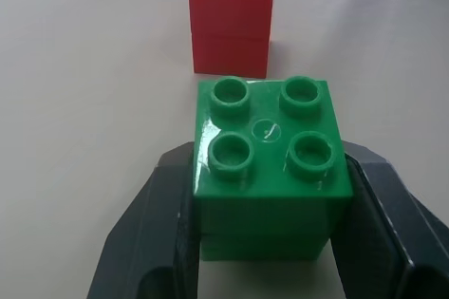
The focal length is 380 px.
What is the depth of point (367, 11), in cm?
20.0
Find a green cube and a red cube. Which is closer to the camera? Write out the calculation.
Green cube: pixel (269, 157), depth ≈ 7.7 cm
Red cube: pixel (232, 15), depth ≈ 14.3 cm
Comparison: 7.7 < 14.3
Answer: green cube
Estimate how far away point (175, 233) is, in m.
0.06
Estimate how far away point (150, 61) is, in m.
0.17
